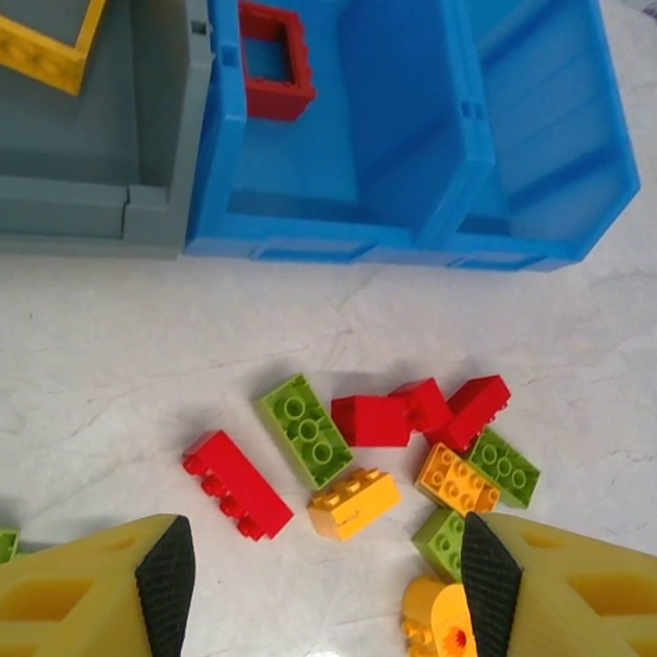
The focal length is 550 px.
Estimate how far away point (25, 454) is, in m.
0.28
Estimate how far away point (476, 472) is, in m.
0.38
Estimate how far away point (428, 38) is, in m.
0.34
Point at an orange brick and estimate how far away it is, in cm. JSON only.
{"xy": [354, 501], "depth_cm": 31.9}
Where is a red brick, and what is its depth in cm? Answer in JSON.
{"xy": [237, 483], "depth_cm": 29.1}
